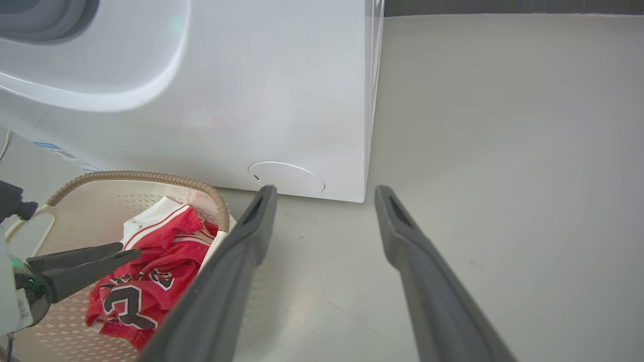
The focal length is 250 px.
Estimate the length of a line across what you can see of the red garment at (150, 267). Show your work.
Physical size ≈ 22.1 cm
Edges: (116, 336), (183, 204)
Apparent size = √((183 - 116)² + (336 - 204)²) = 148 px
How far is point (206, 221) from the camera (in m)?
0.39
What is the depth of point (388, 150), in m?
0.48
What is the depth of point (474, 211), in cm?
39.3
